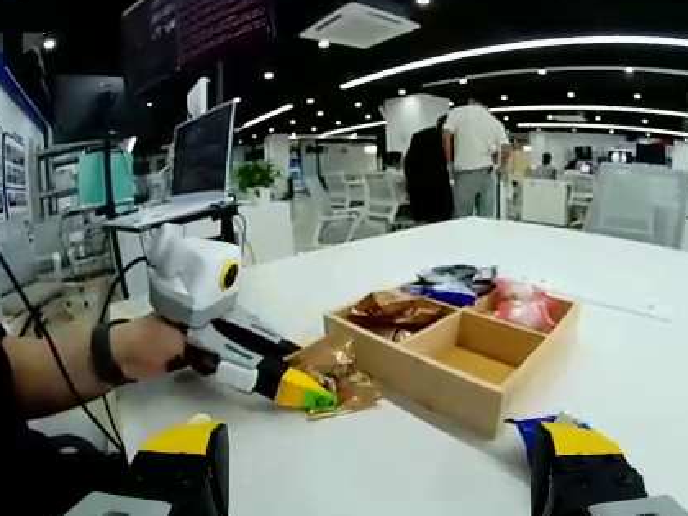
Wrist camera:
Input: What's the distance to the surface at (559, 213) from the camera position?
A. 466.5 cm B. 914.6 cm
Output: A. 466.5 cm
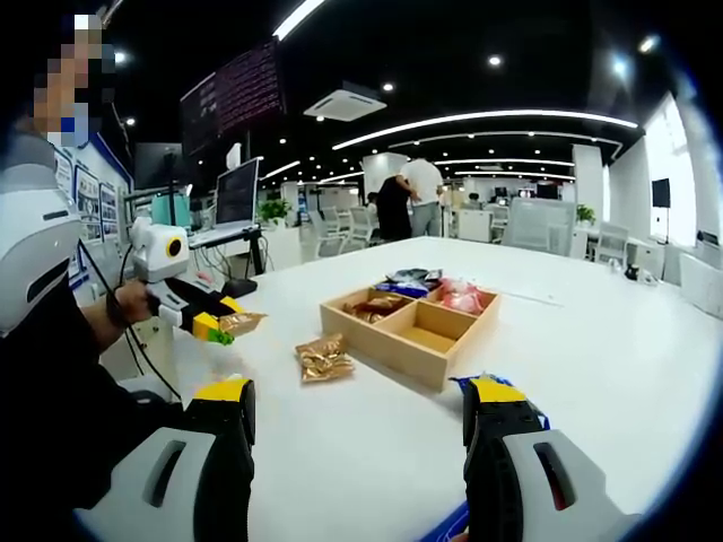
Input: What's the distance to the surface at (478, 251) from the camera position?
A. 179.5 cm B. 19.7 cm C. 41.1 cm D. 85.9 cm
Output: D. 85.9 cm
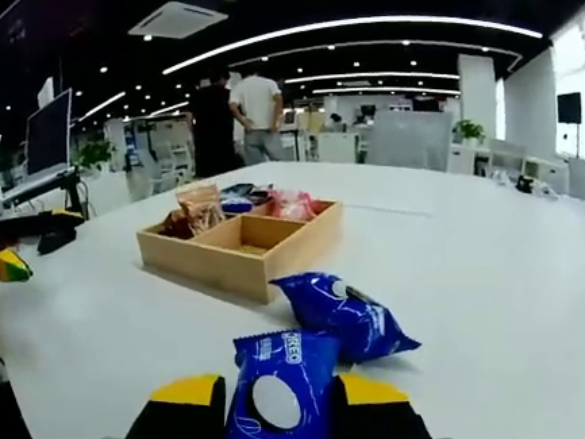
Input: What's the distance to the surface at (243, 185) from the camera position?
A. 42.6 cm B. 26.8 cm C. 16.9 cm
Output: A. 42.6 cm
